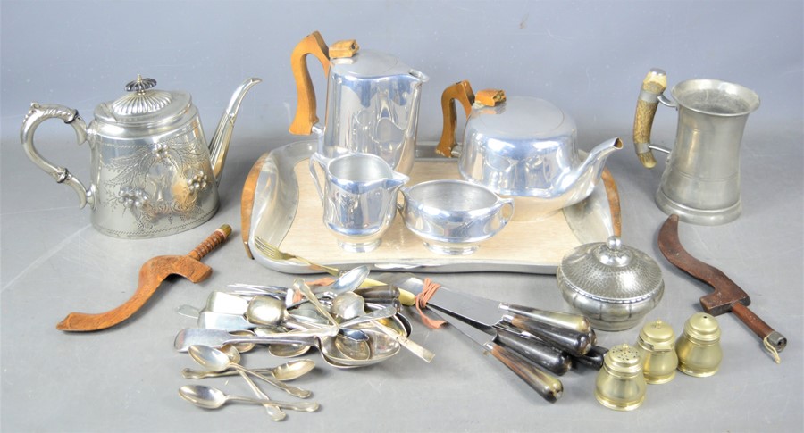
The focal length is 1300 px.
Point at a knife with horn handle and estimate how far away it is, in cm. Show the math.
Position in the image: (482, 305)
Edge pixels: (377, 278), (590, 330)
Span in the image = √((590 − 377)² + (330 − 278)²) = 219 px
Physical span ≈ 23.7 cm
Depth = focal length × physical span ÷ span in the image = 1300 × 23.7 ÷ 219 = 140.7 cm
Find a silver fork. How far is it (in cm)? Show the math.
Position in the image: (284, 255)
Edge pixels: (254, 244), (384, 285)
Span in the image = √((384 − 254)² + (285 − 244)²) = 136 px
Physical span ≈ 15.8 cm
Depth = focal length × physical span ÷ span in the image = 1300 × 15.8 ÷ 136 = 151.0 cm
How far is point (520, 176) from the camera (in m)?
1.54
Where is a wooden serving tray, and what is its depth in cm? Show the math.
Position in the image: (400, 249)
Edge pixels: (242, 212), (617, 233)
Span in the image = √((617 − 242)² + (233 − 212)²) = 376 px
Physical span ≈ 45.0 cm
Depth = focal length × physical span ÷ span in the image = 1300 × 45.0 ÷ 376 = 155.6 cm
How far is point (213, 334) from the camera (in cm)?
138.0
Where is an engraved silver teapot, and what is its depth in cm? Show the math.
Position in the image: (143, 159)
Edge pixels: (25, 152), (221, 164)
Span in the image = √((221 − 25)² + (164 − 152)²) = 196 px
Physical span ≈ 23.3 cm
Depth = focal length × physical span ÷ span in the image = 1300 × 23.3 ÷ 196 = 154.5 cm
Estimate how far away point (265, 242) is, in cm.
152.0
